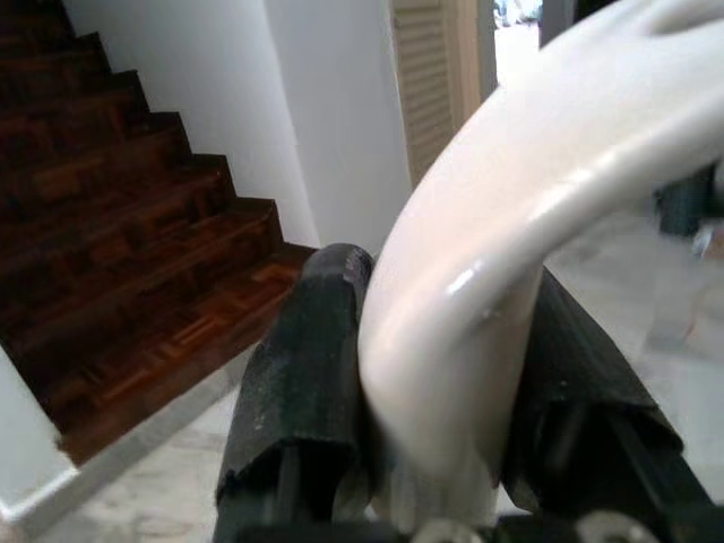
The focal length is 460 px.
Between pixel [37, 430] and pixel [370, 398], which is nearer the lens?
pixel [370, 398]
Depth of pixel [595, 525] from the viewer in inches? No need to be exact. Spell it out.
three inches
Distance of pixel [503, 442] relative to pixel [595, 525] in inches? No need to be exact. Spell it out.
one inch
What's the depth of pixel [579, 96] in this frame in inches? No need to be exact. Spell it out.
three inches
If you stretched a string from pixel [37, 430] straight to pixel [579, 96], how long would it be in inches? No need to be exact. Spell it out.
forty-five inches
how far away is pixel [614, 520] from the camera in this shot
Give it in inches. No need to be exact. Spell it out.
three inches
